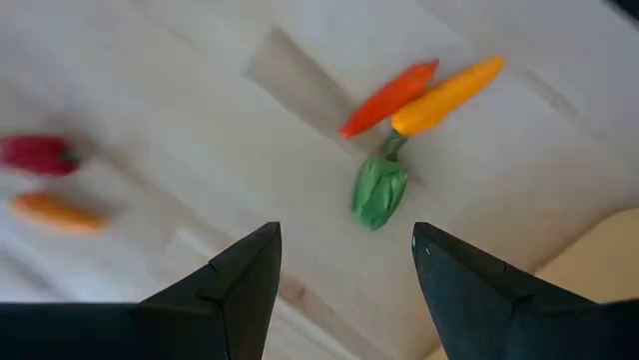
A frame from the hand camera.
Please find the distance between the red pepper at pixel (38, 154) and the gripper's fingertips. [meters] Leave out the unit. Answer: 0.187
